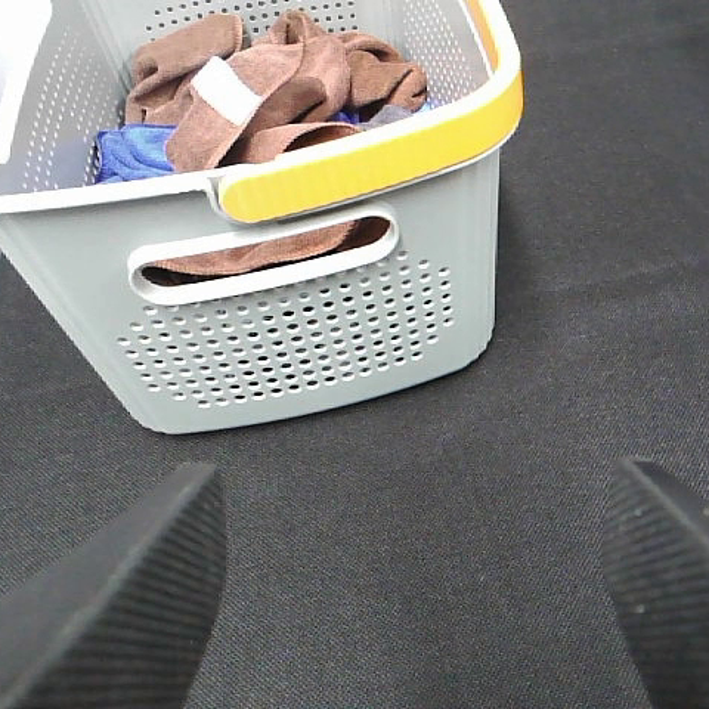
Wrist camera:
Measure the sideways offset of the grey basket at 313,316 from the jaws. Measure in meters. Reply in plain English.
Relative to the jaws, the side-to-side position of the grey basket at 313,316 is 0.047 meters left.

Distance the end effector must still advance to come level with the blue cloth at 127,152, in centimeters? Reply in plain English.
The axial distance from the jaws to the blue cloth at 127,152 is 40.4 centimeters.

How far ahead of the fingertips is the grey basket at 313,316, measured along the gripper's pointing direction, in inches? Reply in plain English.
For the fingertips to be even with the grey basket at 313,316, the arm must advance 9.9 inches.

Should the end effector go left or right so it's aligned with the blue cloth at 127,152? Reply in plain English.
For alignment with the blue cloth at 127,152, the direction of travel is left.

